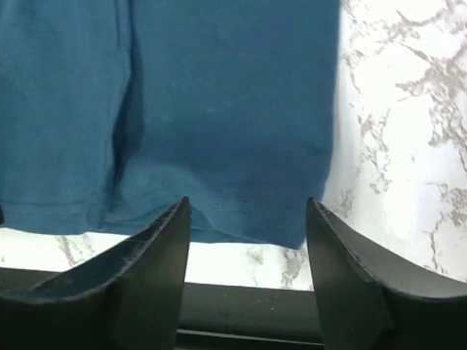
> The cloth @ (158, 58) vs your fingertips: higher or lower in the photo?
higher
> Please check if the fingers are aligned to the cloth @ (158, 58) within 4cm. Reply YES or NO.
NO
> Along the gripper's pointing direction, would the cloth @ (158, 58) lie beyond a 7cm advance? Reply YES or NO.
YES
